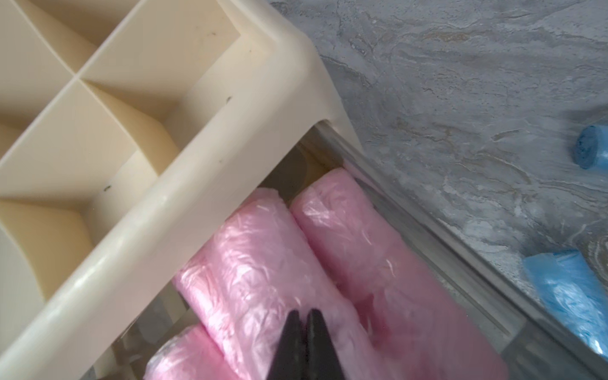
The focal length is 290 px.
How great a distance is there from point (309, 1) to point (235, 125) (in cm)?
40.8

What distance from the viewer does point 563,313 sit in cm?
21.9

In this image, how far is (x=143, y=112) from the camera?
4.58 inches

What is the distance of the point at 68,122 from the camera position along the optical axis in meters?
0.101

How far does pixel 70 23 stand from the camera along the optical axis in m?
0.119

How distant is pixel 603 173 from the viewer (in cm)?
24.7

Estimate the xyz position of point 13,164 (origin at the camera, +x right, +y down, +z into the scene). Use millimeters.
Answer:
(-101, -9, 99)

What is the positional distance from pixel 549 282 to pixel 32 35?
342mm

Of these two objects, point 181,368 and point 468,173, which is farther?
point 468,173

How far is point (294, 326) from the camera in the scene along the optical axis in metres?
0.087

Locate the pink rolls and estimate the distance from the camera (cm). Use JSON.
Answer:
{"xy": [256, 268], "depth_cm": 10.5}

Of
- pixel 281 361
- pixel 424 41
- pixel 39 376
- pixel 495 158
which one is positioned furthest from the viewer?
pixel 424 41

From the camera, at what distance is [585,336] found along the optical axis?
0.212 metres

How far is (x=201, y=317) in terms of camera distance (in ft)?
0.390

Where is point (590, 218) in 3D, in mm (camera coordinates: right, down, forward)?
(247, 22, 245)

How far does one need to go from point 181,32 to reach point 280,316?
0.102 meters

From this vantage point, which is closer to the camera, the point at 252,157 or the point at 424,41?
the point at 252,157
